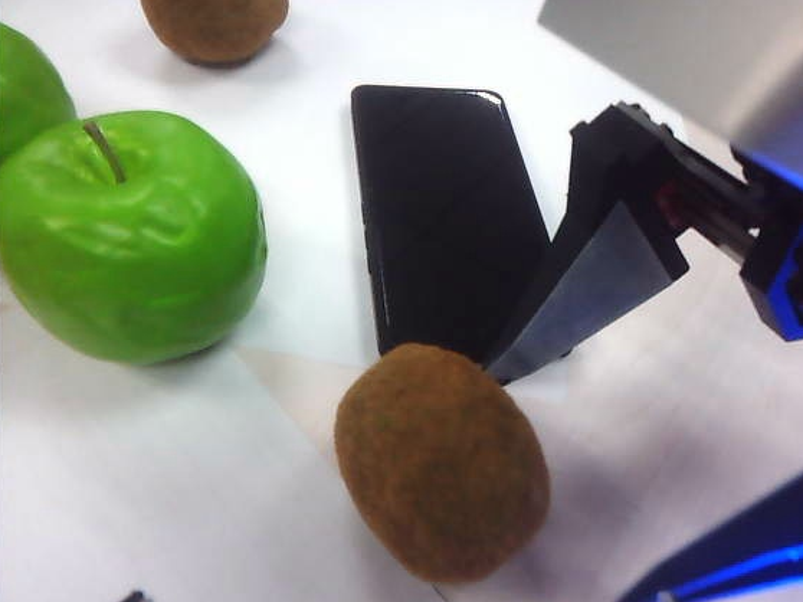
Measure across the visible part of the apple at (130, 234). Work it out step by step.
Real span ~ 7.9 cm
Opposite edges: (106, 113), (156, 363)
Span in pixels = sqrt((156 - 106)**2 + (363 - 113)**2) = 255 px
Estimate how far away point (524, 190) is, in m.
0.303
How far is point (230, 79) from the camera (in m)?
0.334
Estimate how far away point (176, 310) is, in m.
0.194
